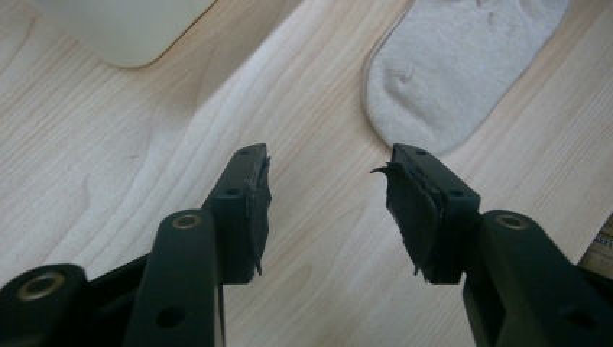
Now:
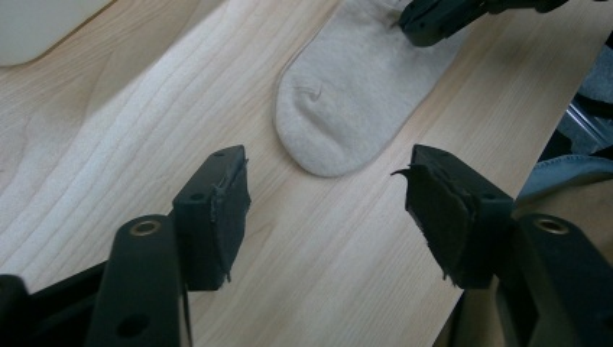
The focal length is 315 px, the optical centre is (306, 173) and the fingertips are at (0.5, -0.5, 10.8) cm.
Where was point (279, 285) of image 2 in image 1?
[372, 262]
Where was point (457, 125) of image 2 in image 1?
[559, 101]
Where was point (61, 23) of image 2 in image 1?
[176, 26]
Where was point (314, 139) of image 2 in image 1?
[404, 122]
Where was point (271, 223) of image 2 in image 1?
[362, 203]
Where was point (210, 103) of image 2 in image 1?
[302, 90]
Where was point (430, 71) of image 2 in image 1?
[527, 45]
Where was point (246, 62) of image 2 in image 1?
[335, 49]
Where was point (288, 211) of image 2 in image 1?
[379, 192]
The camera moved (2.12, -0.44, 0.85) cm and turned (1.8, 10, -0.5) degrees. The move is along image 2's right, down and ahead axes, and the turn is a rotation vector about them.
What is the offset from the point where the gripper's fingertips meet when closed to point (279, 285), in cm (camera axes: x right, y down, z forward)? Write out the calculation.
Match in image 1: (372, 262)
Lens distortion: small
Without the rotation = (372, 262) rotated by (-1.8, -10, 0.5) degrees = (316, 271)
Parallax in x = 316 - 279 = 37 px
Pixels from centre = 316 - 306 = 10 px
Depth = (focal length * move right - pixels from centre * move ahead) / parallax = (315 * 2.12 - 10 * 0.85) / 37 = (667.8 - 8.5) / 37 = 659.3 / 37 = 17.8 cm
Right of the camera = (x - centre x) * depth / focal length = (279 - 306) * 17.8 / 315 = -1.5 cm
Down from the camera = (y - centre y) * depth / focal length = (285 - 173) * 17.8 / 315 = 6.3 cm
Offset = (right, down, depth) - fingertips = (-1.5, 6.3, 17.8) - (0.5, -0.5, 10.8) = (-2.0, 6.8, 7.0) cm
Would closing now pinch that exact spot? no
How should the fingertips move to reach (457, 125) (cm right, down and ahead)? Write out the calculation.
Match in image 1: (559, 101)
Lens distortion: small, but the shift is too small to rely on once the turn is undone
Depth ≈ 22.5 cm
Right of the camera = (x - centre x) * depth / focal length = (457 - 306) * 22.5 / 315 = 10.8 cm
Down from the camera = (y - centre y) * depth / focal length = (125 - 173) * 22.5 / 315 = -3.4 cm
Offset = (right, down, depth) - fingertips = (10.8, -3.4, 22.5) - (0.5, -0.5, 10.8) = (10.3, -2.9, 11.7) cm
Would closing now pinch that exact spot? no
